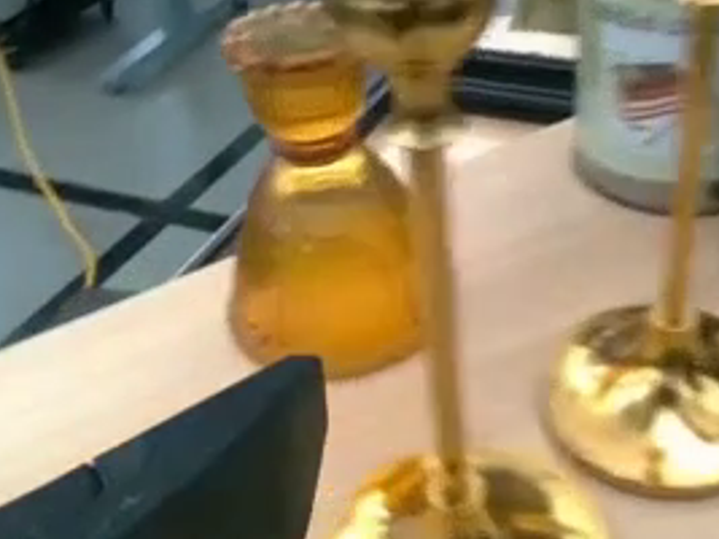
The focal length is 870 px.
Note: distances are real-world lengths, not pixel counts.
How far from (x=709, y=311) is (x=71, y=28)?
3135 mm

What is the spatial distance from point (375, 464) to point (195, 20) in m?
2.90

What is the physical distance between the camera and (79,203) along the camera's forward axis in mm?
2268

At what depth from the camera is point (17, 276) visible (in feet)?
6.76

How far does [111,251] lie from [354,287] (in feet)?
6.30

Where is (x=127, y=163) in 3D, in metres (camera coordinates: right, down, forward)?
(-0.585, -0.278, 2.400)

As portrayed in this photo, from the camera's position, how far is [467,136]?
2.096 feet

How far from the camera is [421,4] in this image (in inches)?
4.26

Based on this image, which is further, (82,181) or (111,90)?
(111,90)

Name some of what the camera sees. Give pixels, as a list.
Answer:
- amber glass holder [305, 203]

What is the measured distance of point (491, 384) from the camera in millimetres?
245

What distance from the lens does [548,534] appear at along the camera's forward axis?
19.3cm

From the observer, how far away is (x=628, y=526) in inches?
7.94

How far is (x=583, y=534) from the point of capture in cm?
19.6

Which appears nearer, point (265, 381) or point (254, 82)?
point (265, 381)

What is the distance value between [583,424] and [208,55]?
2.78 m

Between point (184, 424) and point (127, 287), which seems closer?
point (184, 424)

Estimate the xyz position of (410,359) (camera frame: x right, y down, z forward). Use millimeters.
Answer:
(16, 26, 258)
